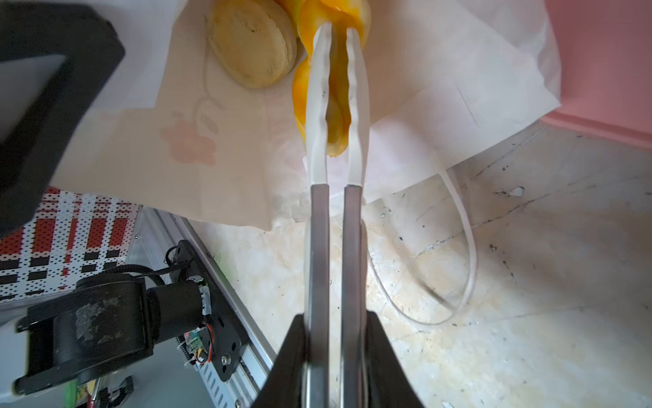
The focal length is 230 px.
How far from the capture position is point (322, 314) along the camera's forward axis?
0.079m

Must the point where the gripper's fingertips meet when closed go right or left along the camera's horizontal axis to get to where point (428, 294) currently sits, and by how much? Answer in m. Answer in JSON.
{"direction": "right", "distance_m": 0.072}

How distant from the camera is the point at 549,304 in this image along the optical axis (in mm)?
131

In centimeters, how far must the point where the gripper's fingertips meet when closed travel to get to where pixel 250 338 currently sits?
22.7

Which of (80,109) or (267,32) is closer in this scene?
(80,109)

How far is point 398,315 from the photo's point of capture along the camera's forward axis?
0.178m

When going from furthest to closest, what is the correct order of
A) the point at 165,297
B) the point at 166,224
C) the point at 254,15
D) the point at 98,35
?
the point at 166,224 → the point at 165,297 → the point at 254,15 → the point at 98,35

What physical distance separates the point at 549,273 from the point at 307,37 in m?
0.184

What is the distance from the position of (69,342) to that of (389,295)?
10.65 inches

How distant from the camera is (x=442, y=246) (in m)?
0.163

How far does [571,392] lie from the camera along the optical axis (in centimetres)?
12.4

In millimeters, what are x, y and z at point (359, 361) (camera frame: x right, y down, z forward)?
(9, 48, 72)

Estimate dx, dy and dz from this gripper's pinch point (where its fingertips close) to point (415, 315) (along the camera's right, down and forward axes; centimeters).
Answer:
(6.5, 3.0, 7.7)

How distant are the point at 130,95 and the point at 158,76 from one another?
0.014 metres

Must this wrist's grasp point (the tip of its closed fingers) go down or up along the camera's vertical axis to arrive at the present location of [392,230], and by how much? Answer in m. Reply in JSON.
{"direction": "up", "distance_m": 0.027}

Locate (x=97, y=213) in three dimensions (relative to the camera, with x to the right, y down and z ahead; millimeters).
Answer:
(-463, 25, 454)

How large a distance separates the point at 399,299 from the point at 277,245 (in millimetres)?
139

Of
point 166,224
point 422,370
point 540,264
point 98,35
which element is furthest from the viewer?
point 166,224

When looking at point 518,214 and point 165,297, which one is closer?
point 518,214

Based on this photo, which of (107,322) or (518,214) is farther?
(107,322)

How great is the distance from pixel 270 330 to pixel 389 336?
142 mm

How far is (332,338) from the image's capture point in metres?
0.211

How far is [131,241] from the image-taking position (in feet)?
1.679

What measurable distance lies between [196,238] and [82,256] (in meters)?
0.325

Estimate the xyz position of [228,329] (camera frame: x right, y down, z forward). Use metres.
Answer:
(-0.127, 0.150, 0.283)

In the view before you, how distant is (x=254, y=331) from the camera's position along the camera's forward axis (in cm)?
27.1

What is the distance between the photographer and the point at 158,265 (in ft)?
1.392
